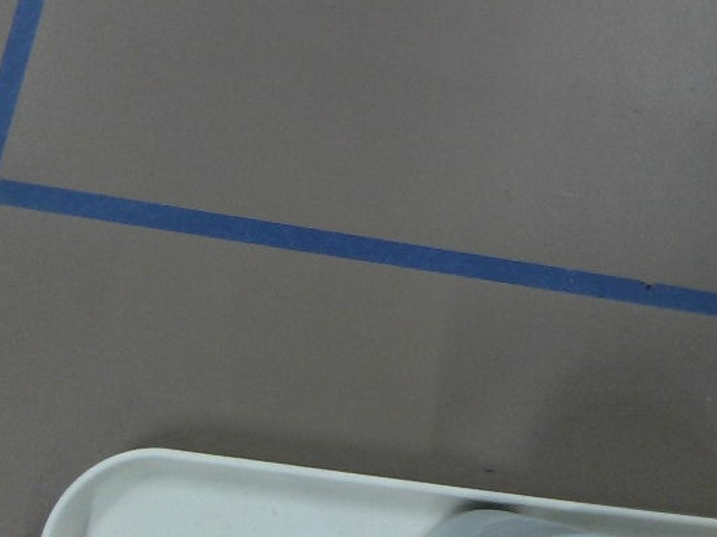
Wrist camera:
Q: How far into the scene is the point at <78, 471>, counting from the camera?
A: Looks like 22.8 cm.
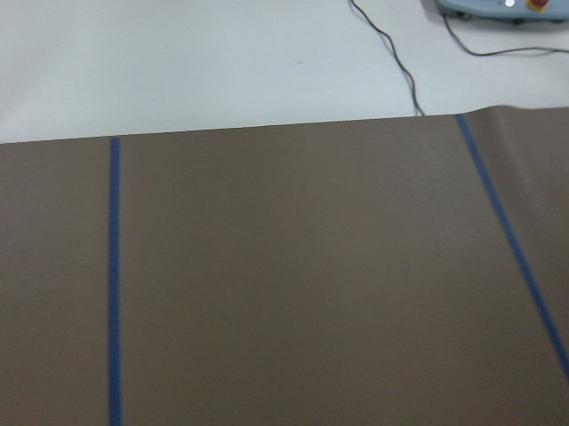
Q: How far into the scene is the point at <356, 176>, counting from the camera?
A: Looks like 44.0 cm.
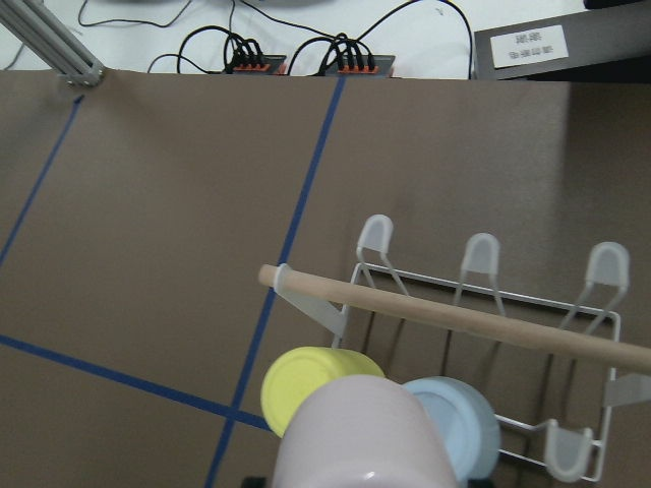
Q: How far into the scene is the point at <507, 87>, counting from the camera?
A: Looks like 50.3 cm.
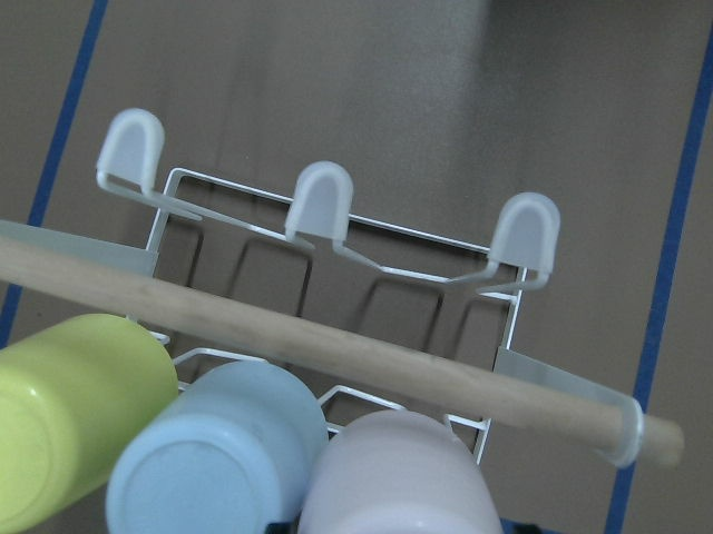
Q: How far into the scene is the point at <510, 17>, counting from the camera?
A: Looks like 33.5 cm.
